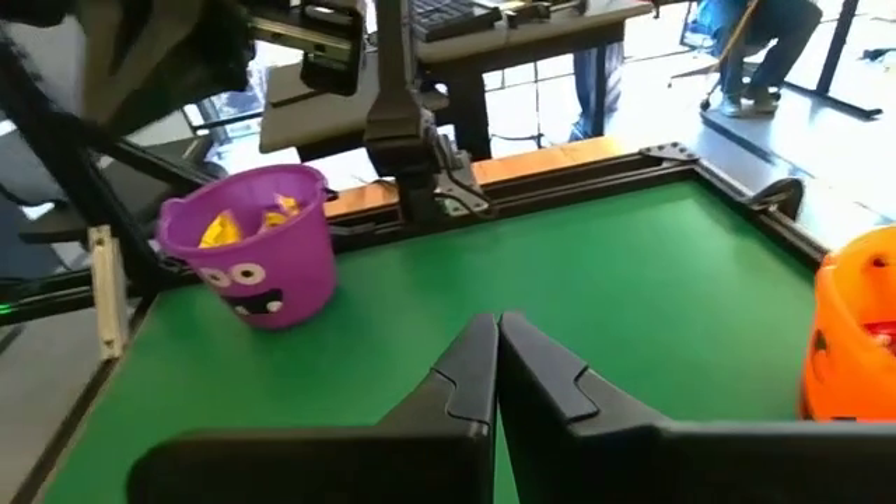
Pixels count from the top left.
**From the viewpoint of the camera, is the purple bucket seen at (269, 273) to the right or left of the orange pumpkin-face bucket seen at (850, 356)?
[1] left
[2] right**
1

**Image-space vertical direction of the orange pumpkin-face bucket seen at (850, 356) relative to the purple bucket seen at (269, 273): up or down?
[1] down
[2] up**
1

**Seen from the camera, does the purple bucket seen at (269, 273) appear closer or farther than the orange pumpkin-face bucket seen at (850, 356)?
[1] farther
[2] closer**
1

